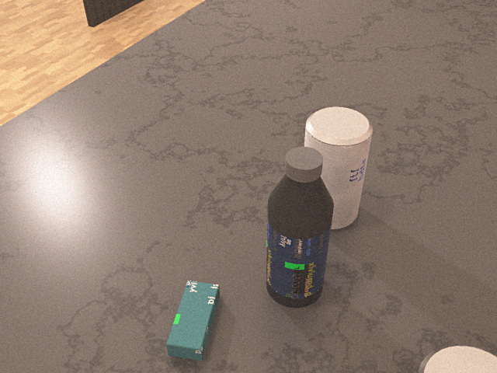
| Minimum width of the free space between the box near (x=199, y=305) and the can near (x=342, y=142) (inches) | 5.3 |
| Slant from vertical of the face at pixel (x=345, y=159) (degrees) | 0 |
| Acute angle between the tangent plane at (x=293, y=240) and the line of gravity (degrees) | 1 |
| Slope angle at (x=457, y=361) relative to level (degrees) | 0 |
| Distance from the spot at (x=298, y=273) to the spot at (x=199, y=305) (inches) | 3.8 |
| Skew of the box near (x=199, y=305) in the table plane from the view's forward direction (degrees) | 11 |
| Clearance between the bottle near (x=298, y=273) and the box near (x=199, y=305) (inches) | 1.8 |
